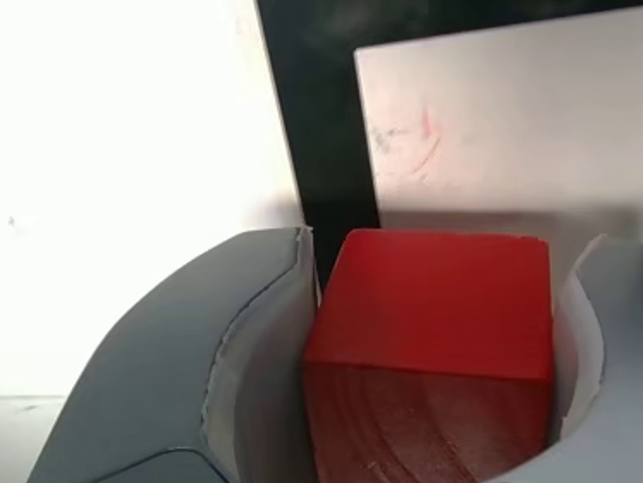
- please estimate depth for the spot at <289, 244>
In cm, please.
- Approx. 11 centimetres
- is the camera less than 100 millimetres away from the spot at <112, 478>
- Yes
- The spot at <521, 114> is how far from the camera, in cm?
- Approx. 14 centimetres
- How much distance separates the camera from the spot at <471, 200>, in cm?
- Approx. 15 centimetres
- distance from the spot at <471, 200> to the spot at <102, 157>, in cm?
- Approx. 9 centimetres
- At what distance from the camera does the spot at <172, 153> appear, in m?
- Approx. 0.16 metres
